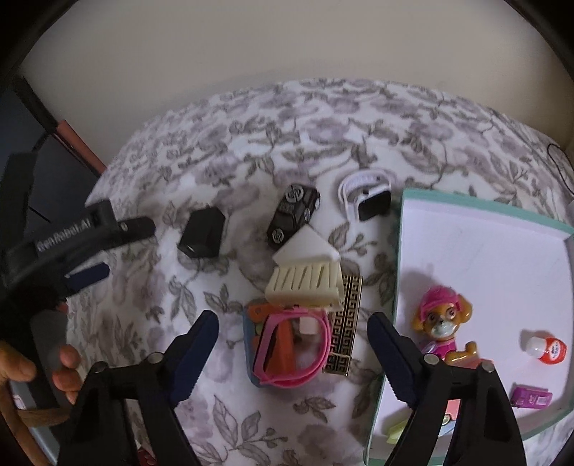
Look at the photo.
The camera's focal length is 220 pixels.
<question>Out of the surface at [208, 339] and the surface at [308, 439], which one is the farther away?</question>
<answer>The surface at [308, 439].</answer>
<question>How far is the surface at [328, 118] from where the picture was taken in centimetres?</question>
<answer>27.9 cm.</answer>
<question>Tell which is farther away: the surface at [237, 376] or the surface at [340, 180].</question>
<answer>The surface at [340, 180].</answer>
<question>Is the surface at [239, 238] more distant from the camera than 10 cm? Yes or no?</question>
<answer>Yes.</answer>
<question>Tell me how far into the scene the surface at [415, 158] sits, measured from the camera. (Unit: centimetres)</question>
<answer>21.0 cm.</answer>
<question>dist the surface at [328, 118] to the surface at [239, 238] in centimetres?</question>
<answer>21.8 cm.</answer>
